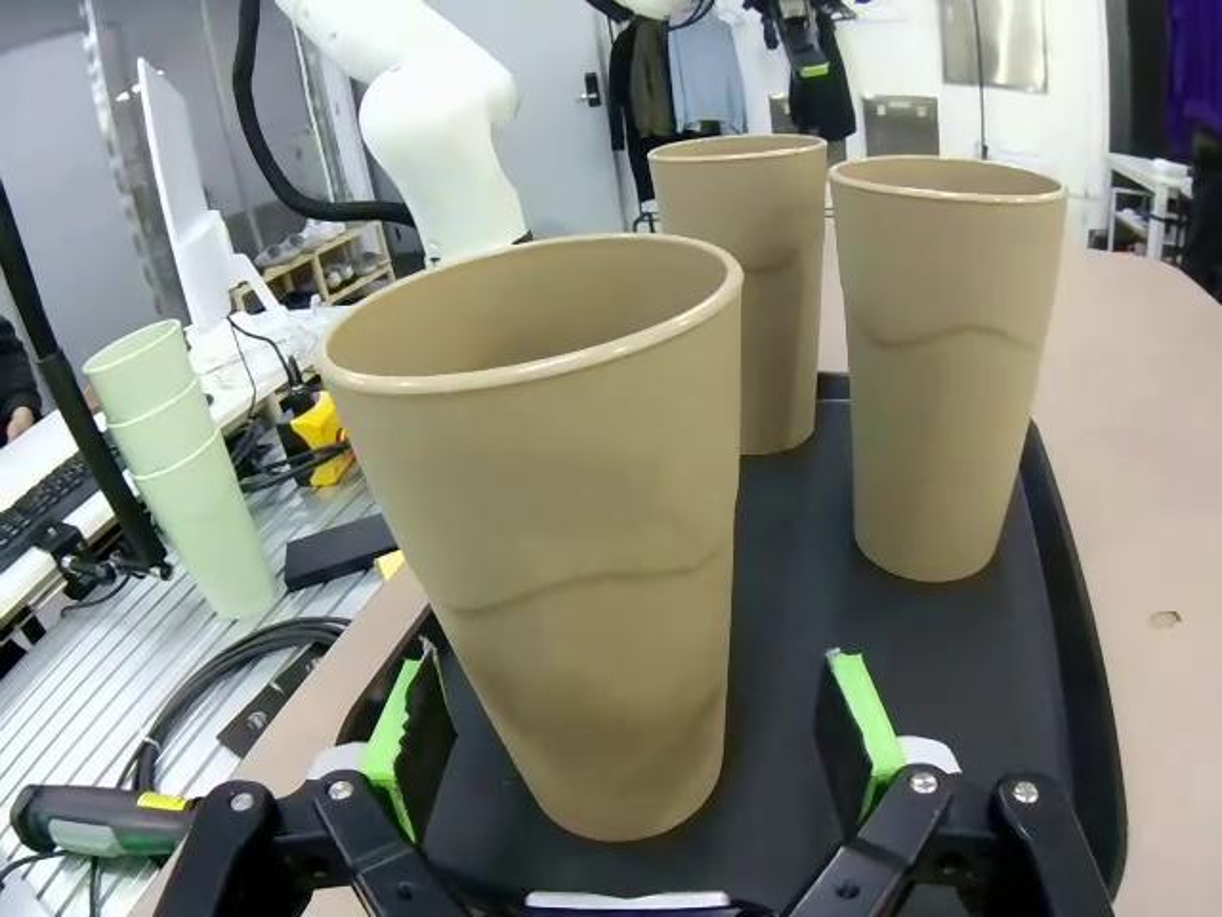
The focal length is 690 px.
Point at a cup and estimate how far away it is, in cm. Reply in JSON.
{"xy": [537, 396], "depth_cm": 9.9}
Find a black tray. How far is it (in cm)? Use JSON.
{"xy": [986, 663], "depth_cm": 22.1}
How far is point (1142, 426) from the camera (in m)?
0.337
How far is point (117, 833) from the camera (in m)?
0.300
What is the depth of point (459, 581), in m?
0.127
